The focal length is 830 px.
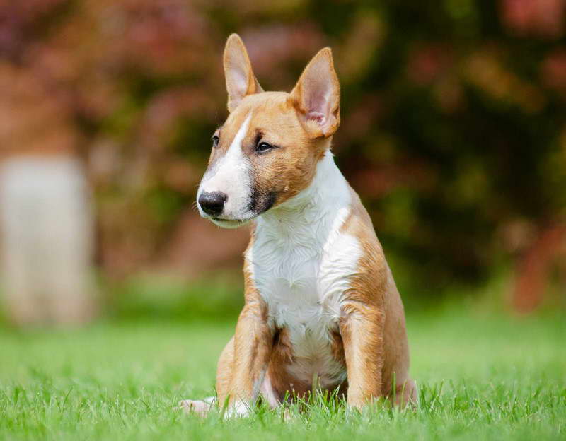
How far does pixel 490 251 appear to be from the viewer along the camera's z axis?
1197 centimetres

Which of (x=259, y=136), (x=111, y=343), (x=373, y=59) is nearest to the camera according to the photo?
(x=259, y=136)

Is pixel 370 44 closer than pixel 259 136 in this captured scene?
No

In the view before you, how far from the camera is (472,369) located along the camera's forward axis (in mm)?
5992

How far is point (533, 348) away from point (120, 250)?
6.32m

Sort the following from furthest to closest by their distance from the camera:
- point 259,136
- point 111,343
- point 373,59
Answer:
point 373,59
point 111,343
point 259,136

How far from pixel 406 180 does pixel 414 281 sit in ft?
7.92

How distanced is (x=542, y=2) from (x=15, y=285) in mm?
7570

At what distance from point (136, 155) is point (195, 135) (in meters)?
1.23

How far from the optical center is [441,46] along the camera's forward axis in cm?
1062

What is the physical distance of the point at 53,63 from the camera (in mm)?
11195

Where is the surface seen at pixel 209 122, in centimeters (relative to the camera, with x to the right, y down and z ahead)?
(-100, -132, 1116)

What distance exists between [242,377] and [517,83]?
25.7ft

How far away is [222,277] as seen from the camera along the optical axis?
13.1 m

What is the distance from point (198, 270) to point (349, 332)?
8.66m

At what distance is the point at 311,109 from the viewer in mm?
3807

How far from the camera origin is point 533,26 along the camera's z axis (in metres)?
9.45

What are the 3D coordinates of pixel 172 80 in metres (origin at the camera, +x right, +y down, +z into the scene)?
(-1.44, -1.82, 10.78)

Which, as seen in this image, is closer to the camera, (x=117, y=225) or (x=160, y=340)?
(x=160, y=340)

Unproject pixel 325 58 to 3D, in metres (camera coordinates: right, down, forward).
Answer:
(0.19, -0.74, 3.76)

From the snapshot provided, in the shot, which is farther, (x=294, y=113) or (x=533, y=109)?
(x=533, y=109)

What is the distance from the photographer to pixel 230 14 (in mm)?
10648

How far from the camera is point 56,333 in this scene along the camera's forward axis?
34.1ft
